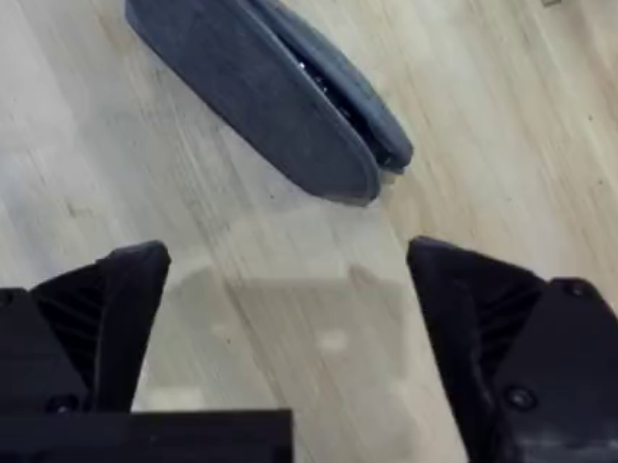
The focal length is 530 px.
what is distance of the bag located at (x=264, y=80) to the camera
Answer:
Roughly 337mm
Need to know how much deeper the spot at (x=612, y=249) is than the spot at (x=117, y=245).
Answer:
Roughly 71mm
Give me the range from the camera to the spot at (x=116, y=23).
Answer:
Roughly 378mm
Depth of the spot at (x=358, y=18) from the viewer?
Answer:
Roughly 411mm
how far away is the spot at (x=418, y=139) from the camera in this shot
Answer:
Roughly 419mm
Between the bag located at (x=264, y=80) and the spot at (x=612, y=249), how far is it?
Answer:
Roughly 320mm
